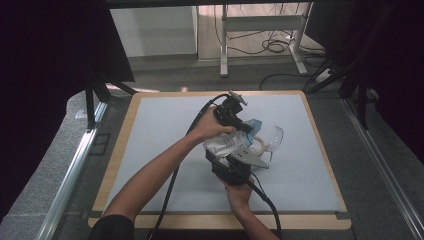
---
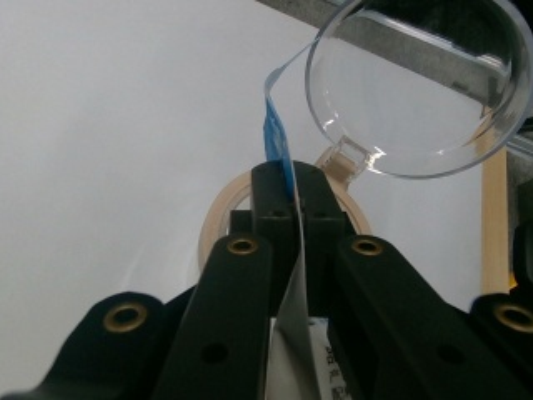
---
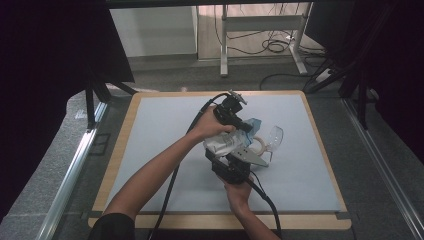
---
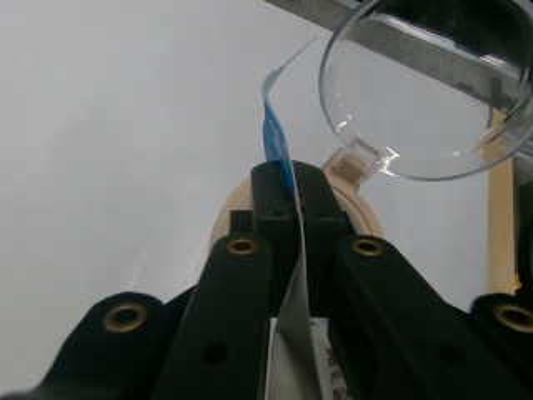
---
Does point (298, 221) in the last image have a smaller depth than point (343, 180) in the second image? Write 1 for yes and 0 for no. 1
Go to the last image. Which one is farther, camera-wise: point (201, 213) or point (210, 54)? point (210, 54)
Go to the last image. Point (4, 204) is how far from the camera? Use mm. around 217mm
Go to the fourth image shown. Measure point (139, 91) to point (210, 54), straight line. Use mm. around 71mm
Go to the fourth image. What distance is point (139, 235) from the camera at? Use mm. around 231mm
